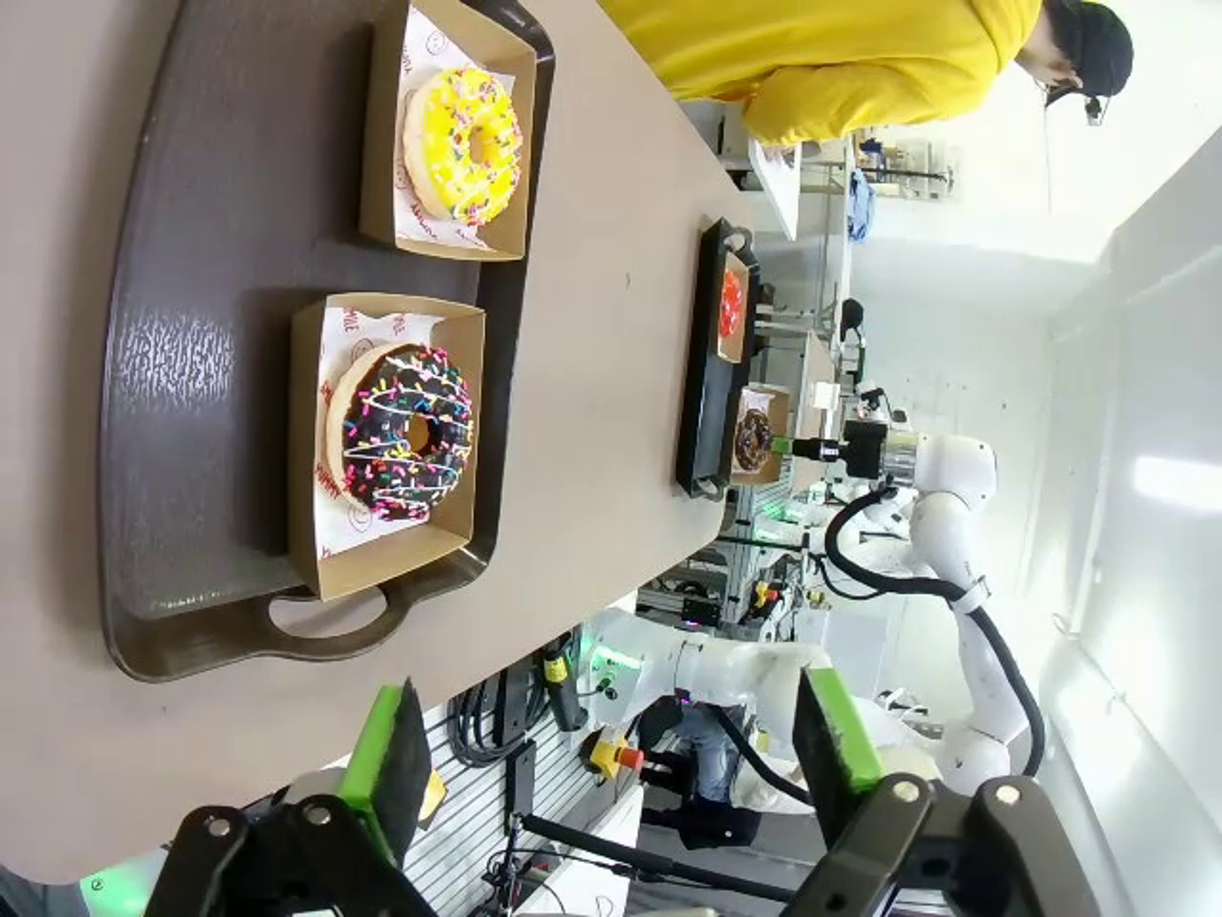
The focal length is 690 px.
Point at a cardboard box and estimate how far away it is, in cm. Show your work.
Location: (375, 562)
Edge pixels: (375, 584), (389, 296)
Apparent span = √((389 − 375)² + (584 − 296)²) = 288 px
Actual span ≈ 15.0 cm
Distance from the camera = focal length × actual span / apparent span = 690 × 15.0 / 288 = 35.9 cm
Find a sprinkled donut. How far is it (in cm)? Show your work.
Location: (401, 383)
Edge pixels: (399, 344), (399, 518)
Apparent span = 518 − 344 = 174 px
Actual span ≈ 9.1 cm
Distance from the camera = focal length × actual span / apparent span = 690 × 9.1 / 174 = 36.1 cm
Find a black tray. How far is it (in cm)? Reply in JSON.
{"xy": [239, 228], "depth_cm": 26.8}
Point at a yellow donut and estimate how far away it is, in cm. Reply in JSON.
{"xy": [461, 123], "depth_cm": 33.8}
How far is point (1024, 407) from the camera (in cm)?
408.2
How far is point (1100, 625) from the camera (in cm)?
297.8
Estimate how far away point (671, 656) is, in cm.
109.3
